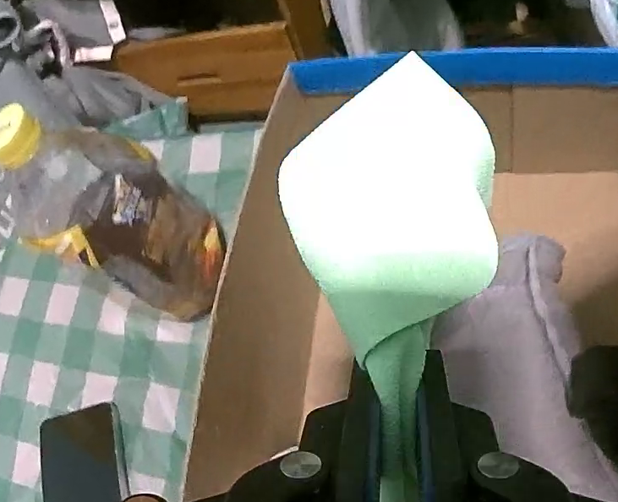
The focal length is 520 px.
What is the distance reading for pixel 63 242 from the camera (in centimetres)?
25.1

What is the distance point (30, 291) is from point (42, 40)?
0.555 metres

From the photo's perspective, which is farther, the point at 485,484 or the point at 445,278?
the point at 445,278

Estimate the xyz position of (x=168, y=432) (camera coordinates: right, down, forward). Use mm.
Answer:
(-99, 123, 331)

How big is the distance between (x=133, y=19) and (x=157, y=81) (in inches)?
5.29

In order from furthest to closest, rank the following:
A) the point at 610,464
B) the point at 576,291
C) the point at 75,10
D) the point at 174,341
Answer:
1. the point at 75,10
2. the point at 174,341
3. the point at 576,291
4. the point at 610,464

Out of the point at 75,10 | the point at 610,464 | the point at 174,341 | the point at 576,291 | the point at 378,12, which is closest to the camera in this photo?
the point at 610,464

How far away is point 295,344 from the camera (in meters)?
0.299

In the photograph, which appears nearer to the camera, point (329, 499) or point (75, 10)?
point (329, 499)

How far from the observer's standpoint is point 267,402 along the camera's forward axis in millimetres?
263

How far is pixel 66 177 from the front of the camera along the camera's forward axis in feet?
0.789

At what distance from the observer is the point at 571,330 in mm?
235

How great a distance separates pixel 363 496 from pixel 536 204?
0.941ft

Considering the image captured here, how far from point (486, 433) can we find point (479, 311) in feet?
0.524

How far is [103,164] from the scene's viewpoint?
0.829 ft

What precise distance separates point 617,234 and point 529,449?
162 millimetres

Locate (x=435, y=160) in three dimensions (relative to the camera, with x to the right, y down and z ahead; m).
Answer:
(0.030, -0.021, 0.118)

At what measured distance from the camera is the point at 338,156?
0.121 meters

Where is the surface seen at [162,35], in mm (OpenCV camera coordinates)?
(-280, -386, 869)

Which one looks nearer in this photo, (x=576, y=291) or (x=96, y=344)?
(x=576, y=291)

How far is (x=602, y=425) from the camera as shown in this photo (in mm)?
204

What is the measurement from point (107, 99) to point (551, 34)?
0.733 meters

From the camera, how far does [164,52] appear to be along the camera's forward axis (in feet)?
2.691
